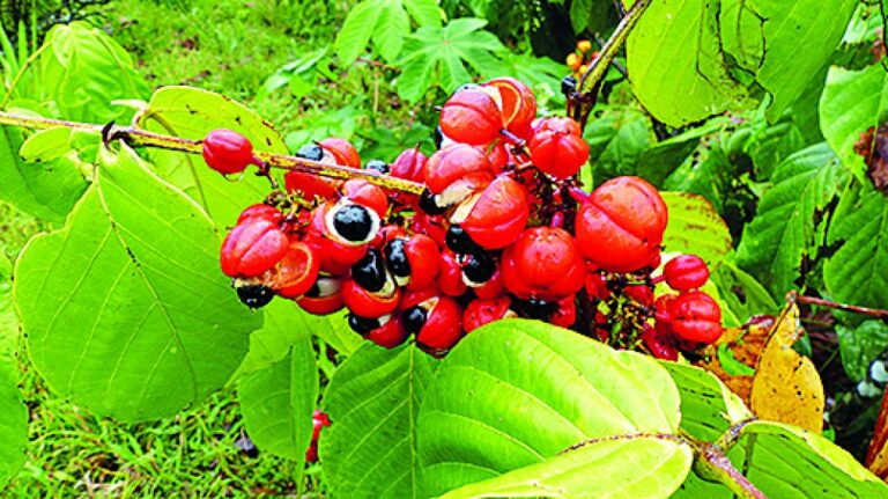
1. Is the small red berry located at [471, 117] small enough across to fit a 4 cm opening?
yes
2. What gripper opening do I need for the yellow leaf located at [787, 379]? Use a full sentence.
The yellow leaf located at [787, 379] is approximately 1.7 cm in width.
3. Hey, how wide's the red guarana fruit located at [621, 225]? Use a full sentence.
Measured across, the red guarana fruit located at [621, 225] comes to 2.2 cm.
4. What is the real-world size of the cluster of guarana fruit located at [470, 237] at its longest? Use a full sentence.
The longest side of the cluster of guarana fruit located at [470, 237] is approximately 12.2 cm.
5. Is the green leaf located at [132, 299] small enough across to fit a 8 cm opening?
yes
